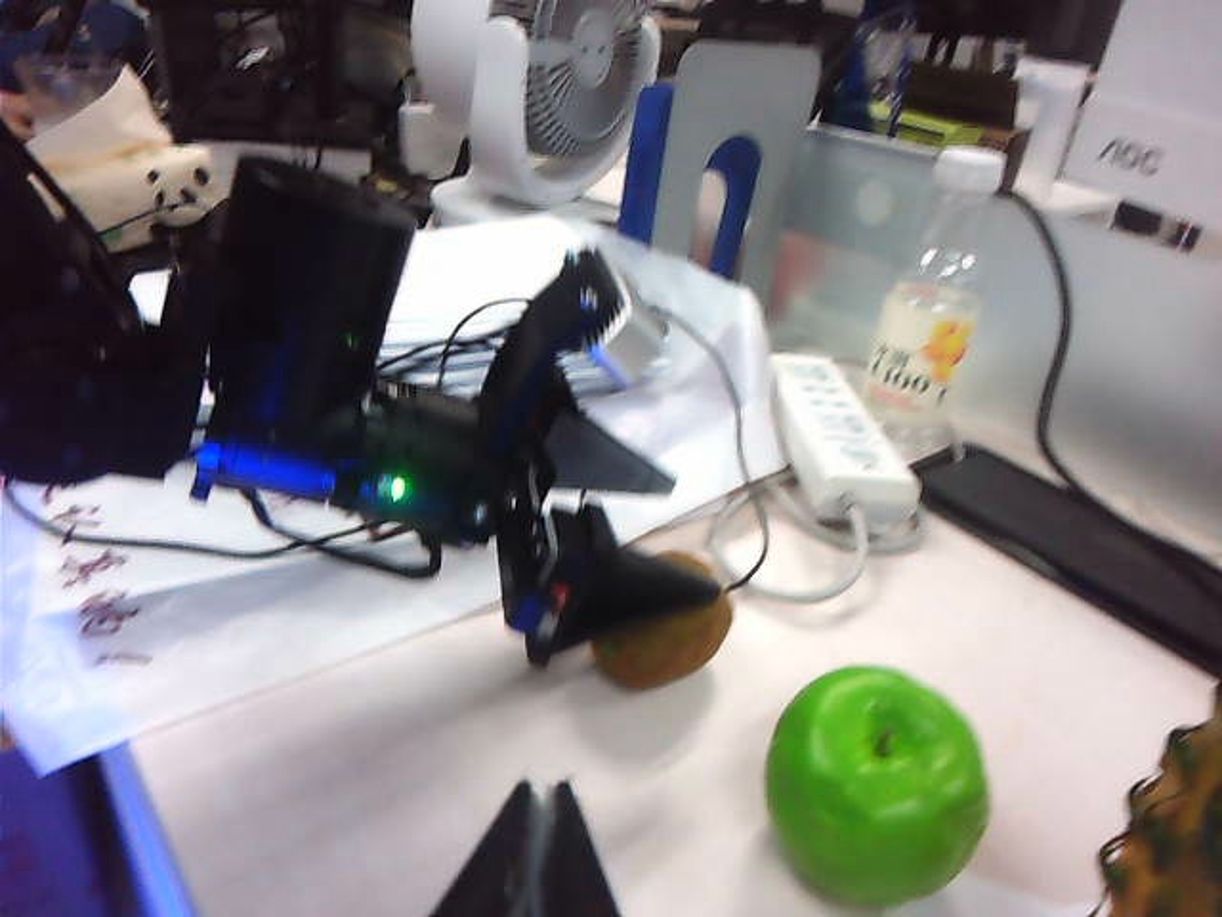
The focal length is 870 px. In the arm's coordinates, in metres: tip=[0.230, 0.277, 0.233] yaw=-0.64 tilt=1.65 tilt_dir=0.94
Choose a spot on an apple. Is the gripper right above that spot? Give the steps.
Apple: at (875, 768)
Where the gripper would land: below the image
Offset right in the image ~ 0.108 m
Offset up in the image ~ 0.150 m
Image right, in the arm's axes = (cos(yaw), sin(yaw)) = (cos(-0.64), sin(-0.64)) = (0.802, -0.597)
Image up, in the arm's axes = (-sin(yaw), cos(yaw)) = (0.597, 0.802)
Move = offset right * image right + offset up * image up = 0.108 * (0.802, -0.597) + 0.150 * (0.597, 0.802) = (0.176, 0.056) m
Target = tip + move = (0.230, 0.277) + (0.176, 0.056) = (0.406, 0.333) m
Length of the move = sqrt(0.176**2 + 0.056**2) = 0.185 m
Lined up (within 0.02 m)? 0.185 >= 0.02, so no
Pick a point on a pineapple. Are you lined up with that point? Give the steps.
Pineapple: at (1165, 864)
Where the gripper would land: below the image
Offset right in the image ~ 0.147 m
Offset up in the image ~ 0.074 m
Image right, in the arm's axes = (cos(yaw), sin(yaw)) = (cos(-0.64), sin(-0.64)) = (0.802, -0.597)
Image up, in the arm's axes = (-sin(yaw), cos(yaw)) = (0.597, 0.802)
Move = offset right * image right + offset up * image up = 0.147 * (0.802, -0.597) + 0.074 * (0.597, 0.802) = (0.162, -0.028) m
Target = tip + move = (0.230, 0.277) + (0.162, -0.028) = (0.392, 0.249) m
Length of the move = sqrt(0.162**2 + (-0.028)**2) = 0.164 m
Lined up (within 0.02 m)? 0.164 >= 0.02, so no
